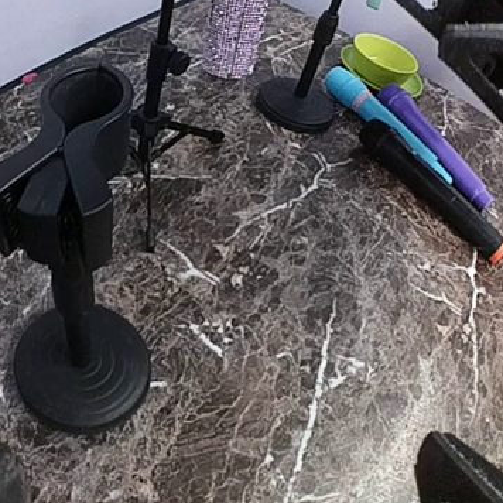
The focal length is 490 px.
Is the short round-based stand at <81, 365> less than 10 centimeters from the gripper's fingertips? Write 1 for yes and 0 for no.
0

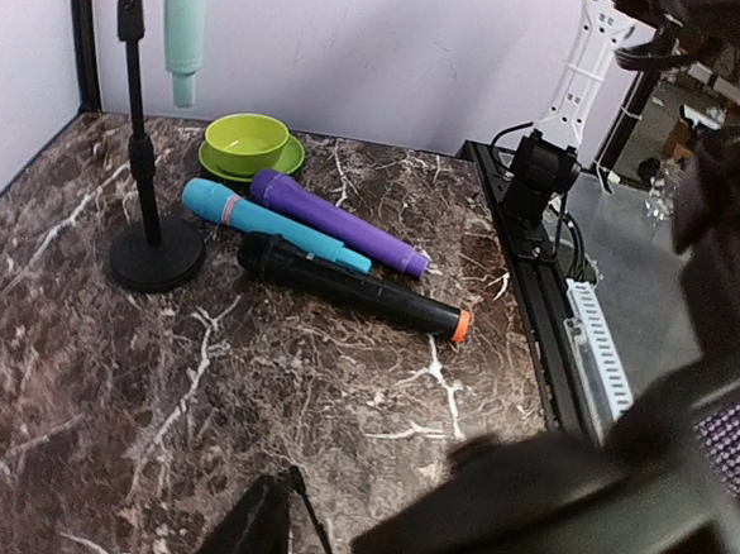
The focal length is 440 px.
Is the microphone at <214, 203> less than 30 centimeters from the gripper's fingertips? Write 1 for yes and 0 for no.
0

